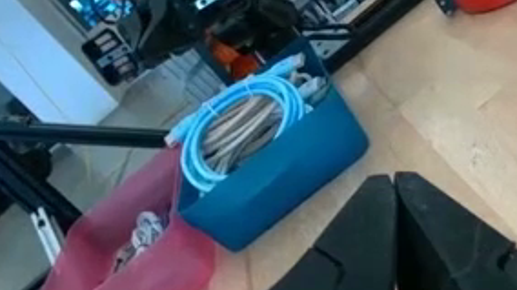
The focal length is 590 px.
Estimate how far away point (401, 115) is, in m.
0.547
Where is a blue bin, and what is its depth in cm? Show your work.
Pixel: (323, 145)
Endpoints: (181, 215), (337, 92)
Size in pixels = sqrt((337 - 181)^2 + (215 - 92)^2) = 199 px
True size: about 17.4 cm
Distance = focal length * true size / size in pixels = 590 * 17.4 / 199 = 51.6 cm
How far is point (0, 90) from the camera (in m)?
4.971
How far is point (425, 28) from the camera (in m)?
0.681
